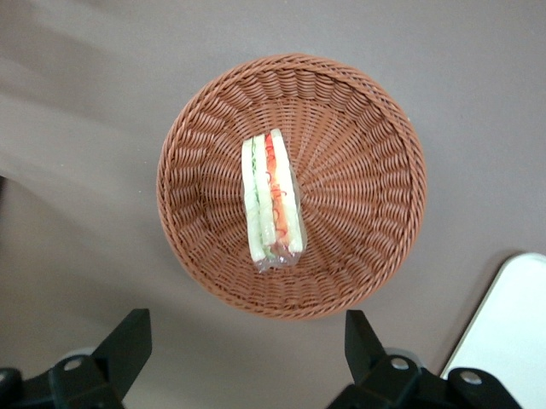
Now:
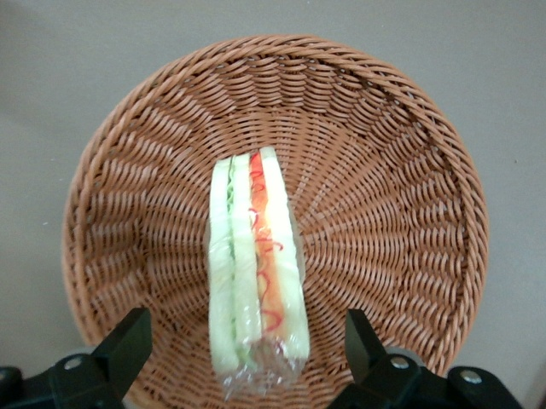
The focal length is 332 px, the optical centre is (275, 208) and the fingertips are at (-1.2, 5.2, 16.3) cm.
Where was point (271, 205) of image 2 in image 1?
[279, 169]
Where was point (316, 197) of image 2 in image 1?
[312, 158]
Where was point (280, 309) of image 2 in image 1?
[285, 227]
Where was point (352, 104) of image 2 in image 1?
[330, 92]
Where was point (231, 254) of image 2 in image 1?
[257, 200]
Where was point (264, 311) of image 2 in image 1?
[277, 229]
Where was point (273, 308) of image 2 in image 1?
[281, 227]
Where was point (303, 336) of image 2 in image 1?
[298, 240]
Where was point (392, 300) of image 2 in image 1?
[370, 223]
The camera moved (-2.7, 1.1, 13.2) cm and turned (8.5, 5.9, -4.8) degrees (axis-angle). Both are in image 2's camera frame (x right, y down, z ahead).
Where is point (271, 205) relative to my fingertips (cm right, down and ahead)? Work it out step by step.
In image 1: (279, 169)
Lens distortion: small
With the camera's turn undone = (279, 169) rotated by (-8.5, -5.9, 4.8) degrees = (246, 217)
Shift in x = 246 − 271 = -25 px
Pixels from centre = 246 − 275 = -29 px
Depth = (focal length × move right − pixels from centre × move ahead) ÷ shift = (332 × (-2.7) − (-29) × 13.2) ÷ (-25) = (-896.4 − (-382.8)) ÷ (-25) = -513.6 ÷ (-25) = 20.5 cm
Right of the camera = (x − centre x) × depth ÷ focal length = (271 − 275) × 20.5 ÷ 332 = -0.2 cm
Down from the camera = (y − centre y) × depth ÷ focal length = (205 − 208) × 20.5 ÷ 332 = -0.2 cm
Offset = (right, down, depth) − fingertips = (-0.2, -0.2, 20.5) − (-1.2, 5.2, 16.3) = (1.0, -5.4, 4.2) cm
Between the fingers? no
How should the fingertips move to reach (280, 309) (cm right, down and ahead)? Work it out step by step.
In image 1: (285, 227)
Lens distortion: small
With the camera's turn undone = (285, 227) rotated by (-8.5, -5.9, 4.8) degrees = (247, 277)
Shift in x = 247 − 280 = -33 px
Pixels from centre = 247 − 275 = -28 px
Depth = (focal length × move right − pixels from centre × move ahead) ÷ shift = (332 × (-2.7) − (-28) × 13.2) ÷ (-33) = (-896.4 − (-369.6)) ÷ (-33) = -526.8 ÷ (-33) = 16.0 cm
Right of the camera = (x − centre x) × depth ÷ focal length = (280 − 275) × 16.0 ÷ 332 = 0.2 cm
Down from the camera = (y − centre y) × depth ÷ focal length = (309 − 208) × 16.0 ÷ 332 = 4.9 cm
Offset = (right, down, depth) − fingertips = (0.2, 4.9, 16.0) − (-1.2, 5.2, 16.3) = (1.4, -0.3, -0.3) cm
Between the fingers? yes
